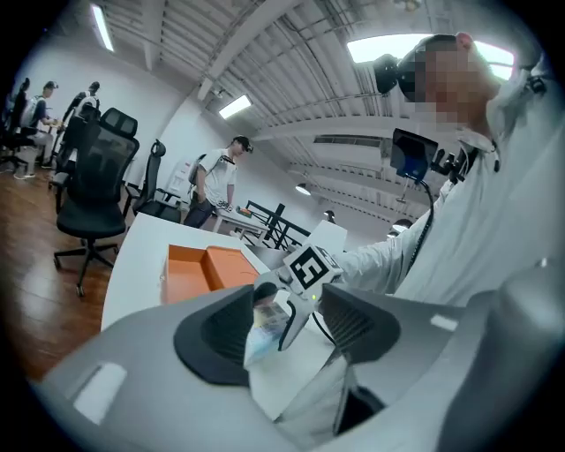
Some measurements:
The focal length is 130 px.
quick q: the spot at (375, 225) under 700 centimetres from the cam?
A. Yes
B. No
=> A
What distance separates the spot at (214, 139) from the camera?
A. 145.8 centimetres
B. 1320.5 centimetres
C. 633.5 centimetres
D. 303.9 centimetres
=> D
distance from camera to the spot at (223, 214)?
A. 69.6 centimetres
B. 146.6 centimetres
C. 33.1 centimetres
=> B
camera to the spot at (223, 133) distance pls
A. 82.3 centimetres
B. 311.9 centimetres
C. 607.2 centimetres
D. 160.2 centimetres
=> B
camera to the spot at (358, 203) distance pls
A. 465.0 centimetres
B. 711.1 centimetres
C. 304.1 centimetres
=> A
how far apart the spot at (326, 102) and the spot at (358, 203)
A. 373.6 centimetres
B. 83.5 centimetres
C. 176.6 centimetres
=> A
